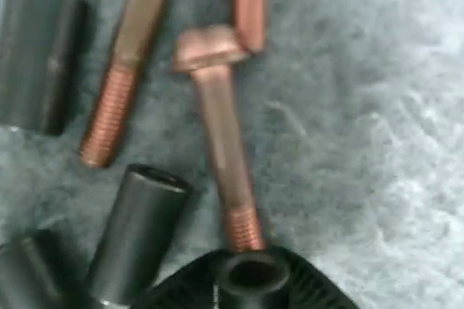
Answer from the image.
| depth at the copper bolt at x=207, y=51 (millimeters) | 94 |
| the short dark metal sleeve at x=148, y=207 width (millimeters) | 16 |
| the short dark metal sleeve at x=148, y=207 actual length (millimeters) | 36 |
| estimated depth of the short dark metal sleeve at x=148, y=207 (millimeters) | 97 |
| range the short dark metal sleeve at x=148, y=207 to the copper bolt at x=207, y=51 (millimeters) | 40 |
